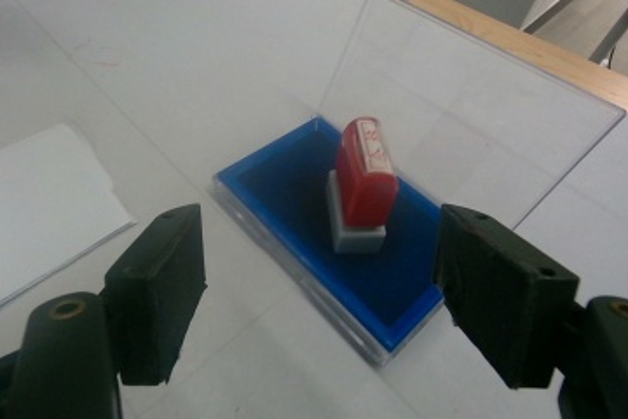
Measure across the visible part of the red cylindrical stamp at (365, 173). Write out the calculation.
Real size ≈ 5.1 cm
Edge pixels: (357, 120), (374, 226)
Apparent size = √((374 - 357)² + (226 - 120)²) = 107 px
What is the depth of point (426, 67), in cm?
23.0
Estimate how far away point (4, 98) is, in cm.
27.9
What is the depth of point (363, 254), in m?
0.20
